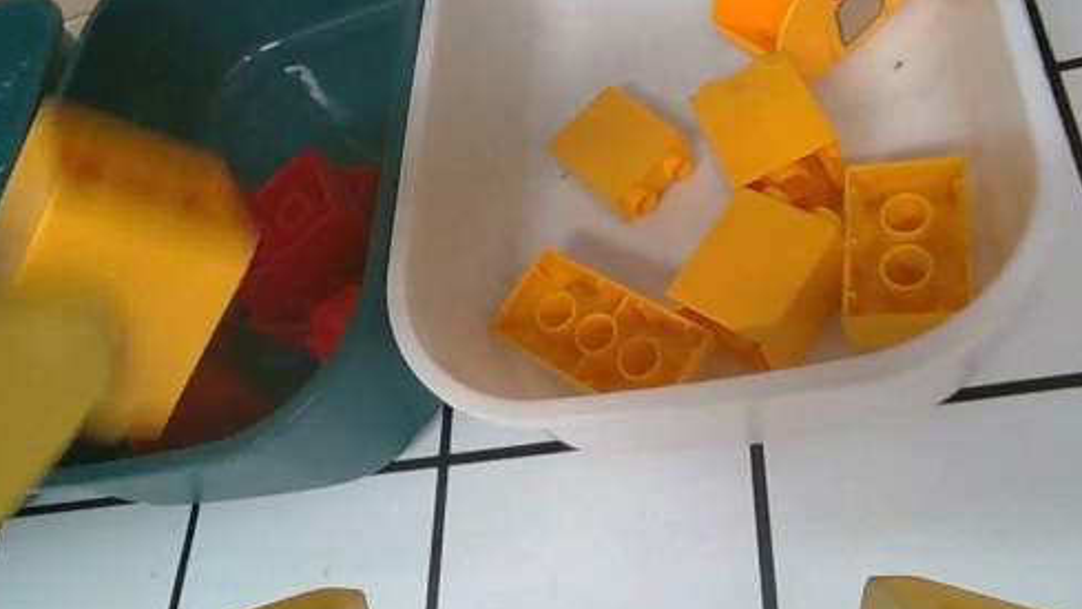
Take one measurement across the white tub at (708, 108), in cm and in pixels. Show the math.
Real span ≈ 16.9 cm
Endpoints: (412, 108), (1054, 108)
Apparent span = 1054 − 412 = 642 px
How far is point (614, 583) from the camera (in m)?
0.241
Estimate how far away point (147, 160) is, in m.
0.150
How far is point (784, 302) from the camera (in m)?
0.223
